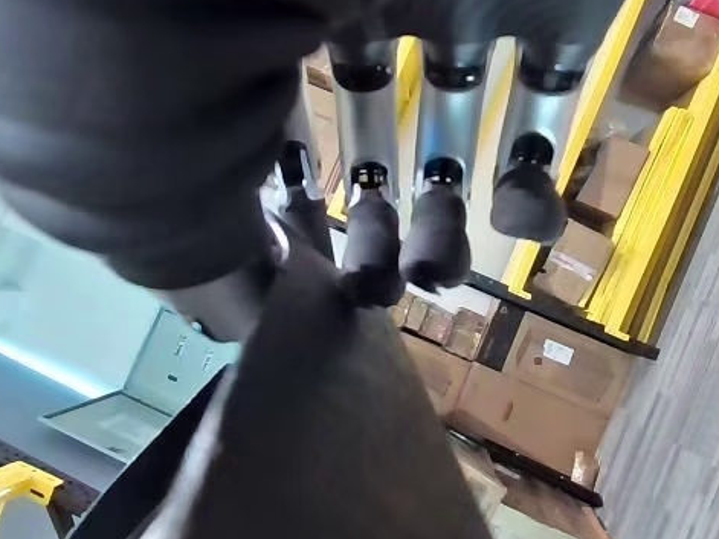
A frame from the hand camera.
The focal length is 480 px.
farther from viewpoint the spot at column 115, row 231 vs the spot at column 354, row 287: the spot at column 354, row 287
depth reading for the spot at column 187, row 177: 73 millimetres
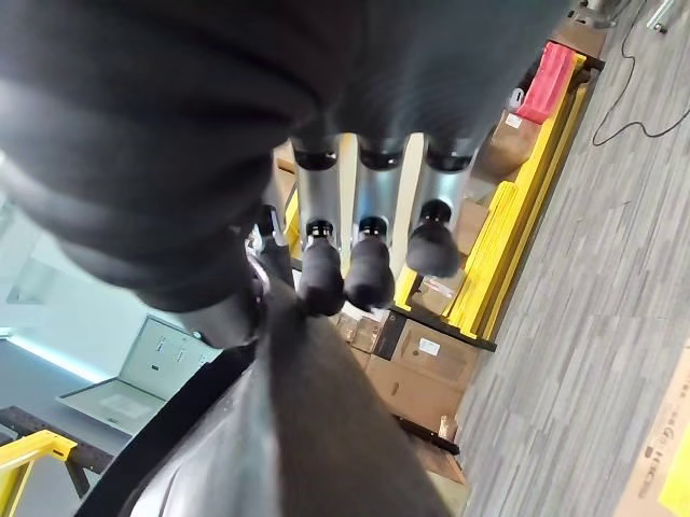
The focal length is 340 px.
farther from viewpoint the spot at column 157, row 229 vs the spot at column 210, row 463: the spot at column 210, row 463
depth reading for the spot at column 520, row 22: 78 millimetres
